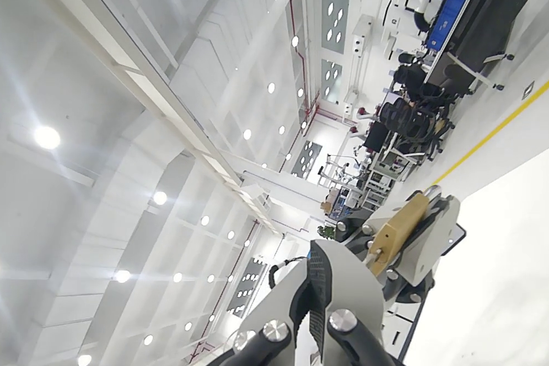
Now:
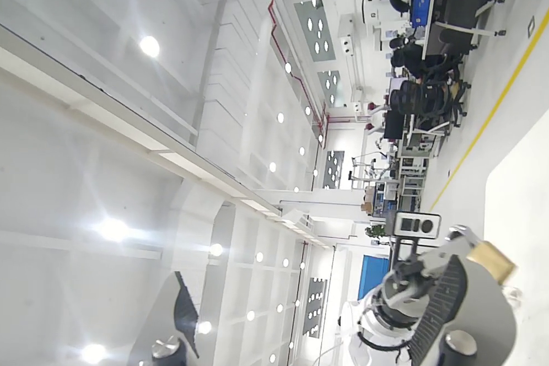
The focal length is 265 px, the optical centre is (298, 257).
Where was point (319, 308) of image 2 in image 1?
[251, 289]
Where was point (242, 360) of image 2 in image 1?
[154, 320]
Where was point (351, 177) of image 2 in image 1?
[320, 173]
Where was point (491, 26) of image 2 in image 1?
[493, 77]
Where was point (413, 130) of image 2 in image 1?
[391, 148]
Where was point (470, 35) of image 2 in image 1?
[472, 78]
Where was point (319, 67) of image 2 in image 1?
[325, 54]
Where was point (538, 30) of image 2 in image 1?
[534, 95]
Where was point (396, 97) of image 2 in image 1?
[387, 110]
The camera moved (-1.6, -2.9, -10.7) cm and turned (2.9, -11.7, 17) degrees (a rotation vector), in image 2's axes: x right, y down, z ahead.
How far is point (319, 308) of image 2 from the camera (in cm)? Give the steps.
Match in image 1: (251, 289)
Lens distortion: small
With the camera's turn undone = (251, 289) rotated by (-2.9, 11.7, -17) degrees = (318, 306)
Shift in y = 306 − 308 = -2 px, too small to triangulate
Depth by eye ≈ 750.0 cm
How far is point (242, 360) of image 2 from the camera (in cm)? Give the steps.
Match in image 1: (154, 320)
Lens distortion: too large to triangulate
Depth by eye ≈ 584.1 cm
